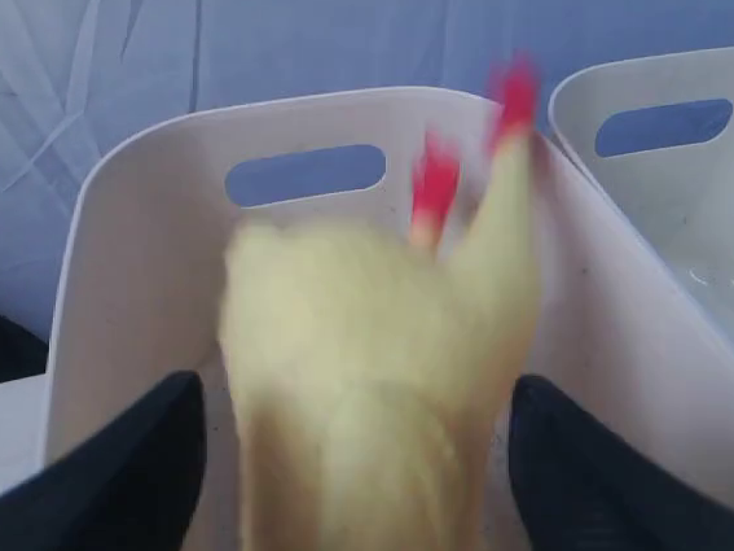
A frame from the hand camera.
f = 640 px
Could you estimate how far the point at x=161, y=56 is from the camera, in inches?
The depth is 15.2 in.
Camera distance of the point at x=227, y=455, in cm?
The point at x=227, y=455 sits about 31.2 cm away.
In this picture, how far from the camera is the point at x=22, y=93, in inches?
Close to 15.3 in.
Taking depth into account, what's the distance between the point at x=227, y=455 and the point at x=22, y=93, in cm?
Close to 25.8 cm.
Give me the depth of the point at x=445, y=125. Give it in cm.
28.5 cm, roughly.
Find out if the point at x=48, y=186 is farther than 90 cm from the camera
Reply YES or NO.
NO
